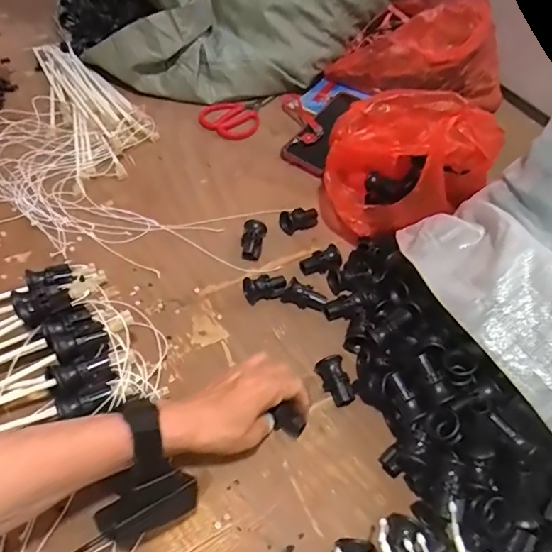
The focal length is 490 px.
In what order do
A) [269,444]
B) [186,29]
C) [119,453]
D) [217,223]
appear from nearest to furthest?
[119,453] → [269,444] → [217,223] → [186,29]

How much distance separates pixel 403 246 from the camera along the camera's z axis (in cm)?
57.3

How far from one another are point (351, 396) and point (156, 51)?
0.591 meters

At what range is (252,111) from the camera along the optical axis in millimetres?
791

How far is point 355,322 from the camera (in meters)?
0.538

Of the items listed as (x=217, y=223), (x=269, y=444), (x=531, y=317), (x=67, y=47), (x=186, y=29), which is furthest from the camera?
(x=67, y=47)

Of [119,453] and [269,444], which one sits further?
[269,444]

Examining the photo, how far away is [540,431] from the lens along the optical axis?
41.4 cm

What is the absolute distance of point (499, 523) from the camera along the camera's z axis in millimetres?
396

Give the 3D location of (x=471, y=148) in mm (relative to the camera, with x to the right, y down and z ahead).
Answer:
(252, -164, 635)

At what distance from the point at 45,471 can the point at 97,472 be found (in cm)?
3.6

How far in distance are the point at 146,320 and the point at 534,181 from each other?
1.417 feet

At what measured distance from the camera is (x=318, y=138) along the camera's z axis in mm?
731

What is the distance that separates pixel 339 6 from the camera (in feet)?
2.564

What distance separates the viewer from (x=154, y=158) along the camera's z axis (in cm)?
69.9

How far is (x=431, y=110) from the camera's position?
0.626 meters

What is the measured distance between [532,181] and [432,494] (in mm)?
329

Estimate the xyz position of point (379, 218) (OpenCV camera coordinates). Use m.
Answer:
(0.123, -0.068, 0.584)

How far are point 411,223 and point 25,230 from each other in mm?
465

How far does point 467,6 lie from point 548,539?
0.683 m

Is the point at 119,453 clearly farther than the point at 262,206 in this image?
No

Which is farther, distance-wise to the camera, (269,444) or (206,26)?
(206,26)

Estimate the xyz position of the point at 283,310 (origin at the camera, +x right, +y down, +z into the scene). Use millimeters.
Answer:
(8, 39, 558)
